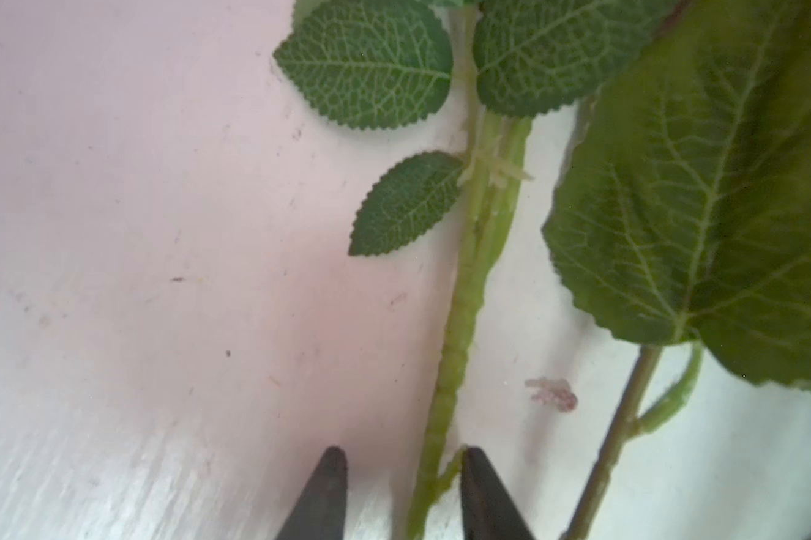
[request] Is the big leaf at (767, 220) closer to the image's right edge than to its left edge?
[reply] yes
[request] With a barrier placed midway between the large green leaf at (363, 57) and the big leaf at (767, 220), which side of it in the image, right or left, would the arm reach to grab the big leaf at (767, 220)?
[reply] right
